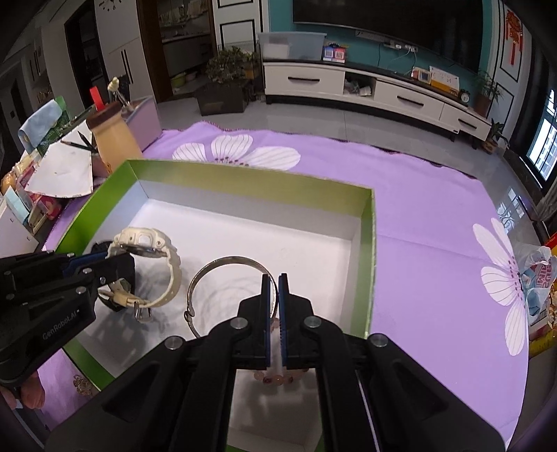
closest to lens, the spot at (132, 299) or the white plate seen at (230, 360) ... Not found.
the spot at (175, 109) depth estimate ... 1756 mm.
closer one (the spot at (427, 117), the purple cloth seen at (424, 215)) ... The purple cloth seen at (424, 215).
